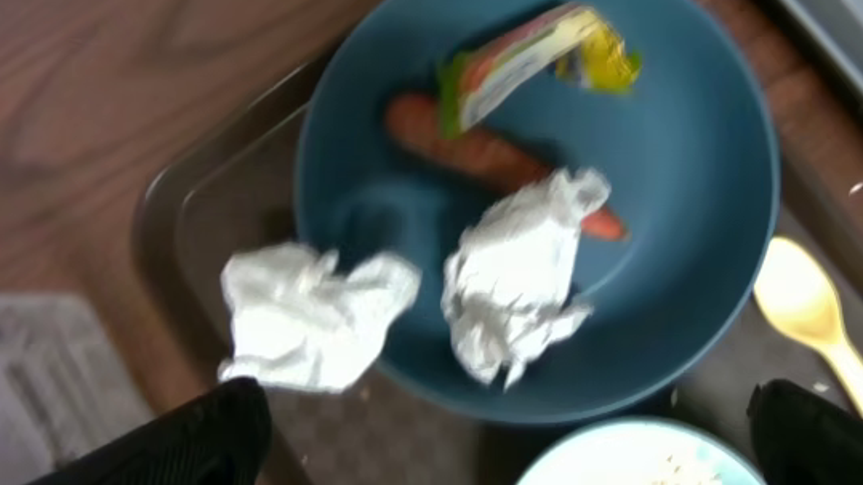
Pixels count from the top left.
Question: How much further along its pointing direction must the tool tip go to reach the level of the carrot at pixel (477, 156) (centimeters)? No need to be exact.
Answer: 16 centimeters

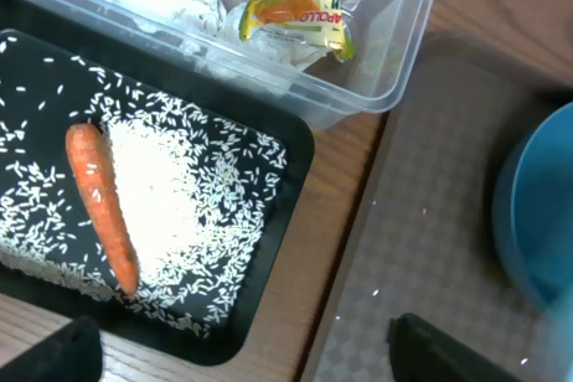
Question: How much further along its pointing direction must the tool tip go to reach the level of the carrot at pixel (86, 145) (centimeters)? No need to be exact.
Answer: 20 centimeters

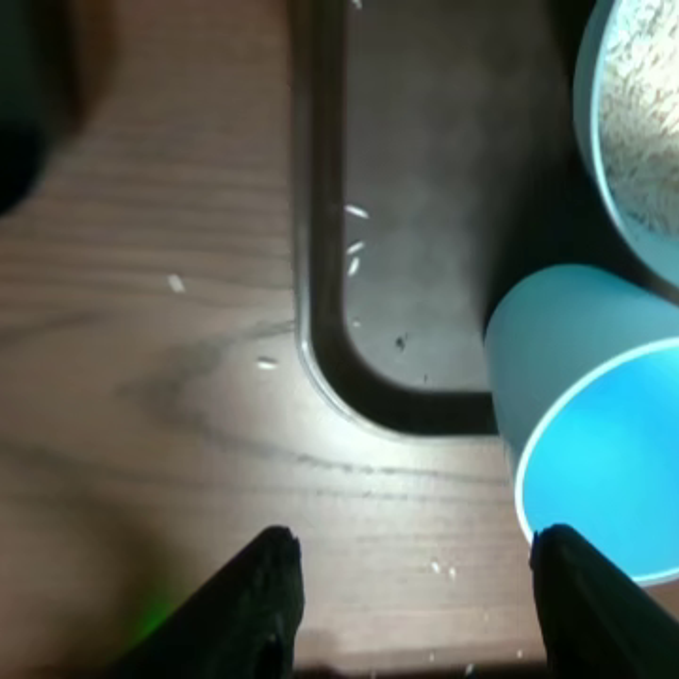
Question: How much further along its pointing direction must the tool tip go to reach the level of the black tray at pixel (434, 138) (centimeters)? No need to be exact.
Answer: 13 centimeters

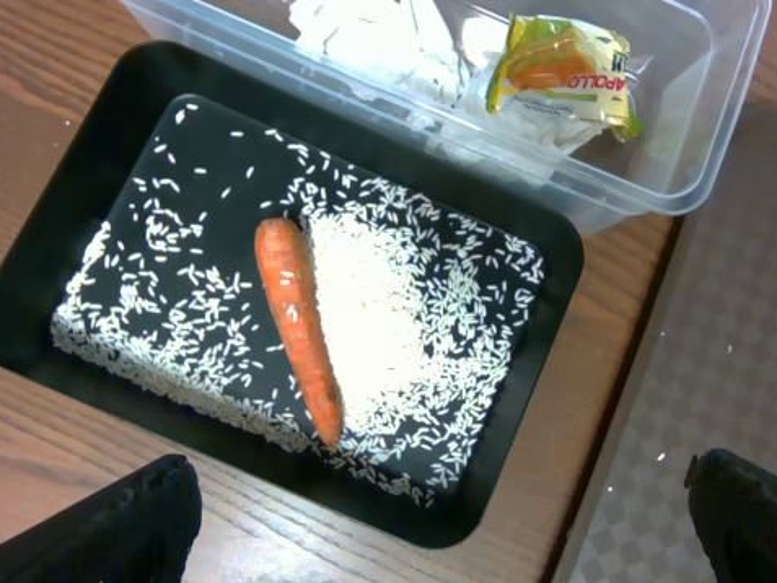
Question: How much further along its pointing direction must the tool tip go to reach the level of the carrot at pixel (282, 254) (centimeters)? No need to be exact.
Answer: 19 centimeters

